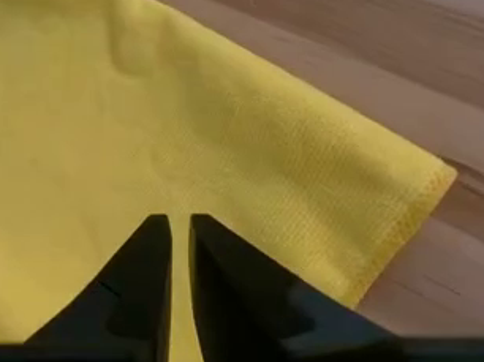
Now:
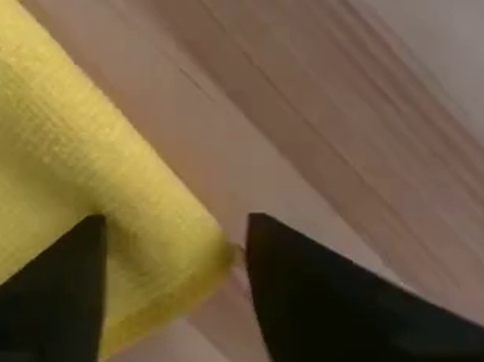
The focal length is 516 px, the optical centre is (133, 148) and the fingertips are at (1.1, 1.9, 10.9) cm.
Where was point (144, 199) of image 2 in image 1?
[386, 156]
